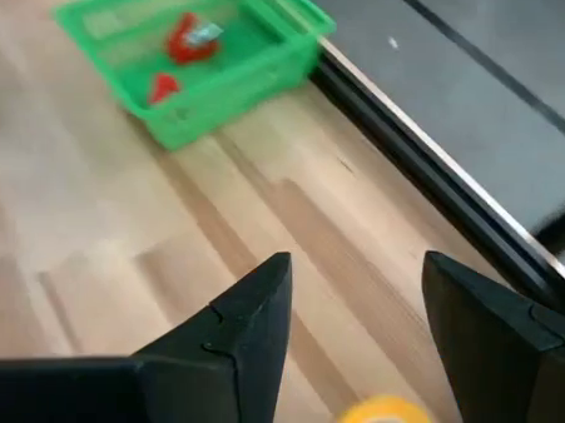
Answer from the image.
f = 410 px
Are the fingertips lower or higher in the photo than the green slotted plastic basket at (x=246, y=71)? Lower.
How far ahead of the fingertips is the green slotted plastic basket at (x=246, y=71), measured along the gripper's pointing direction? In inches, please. 6.8 in.
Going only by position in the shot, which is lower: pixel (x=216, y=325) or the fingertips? Pixel (x=216, y=325).
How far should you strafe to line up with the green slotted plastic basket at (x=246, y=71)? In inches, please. 2.4 in left.
